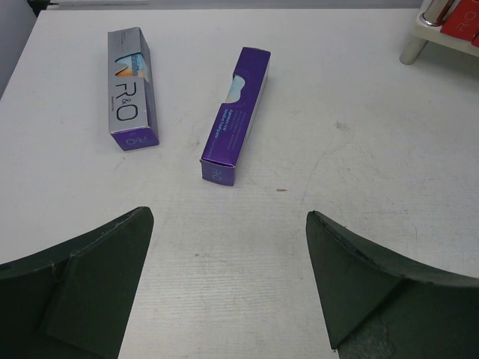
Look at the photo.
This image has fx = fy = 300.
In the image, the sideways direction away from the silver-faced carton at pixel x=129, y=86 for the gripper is right.
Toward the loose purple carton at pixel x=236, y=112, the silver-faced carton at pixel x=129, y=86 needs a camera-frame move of 13.7 cm right, 4.1 cm down and 2.9 cm back.
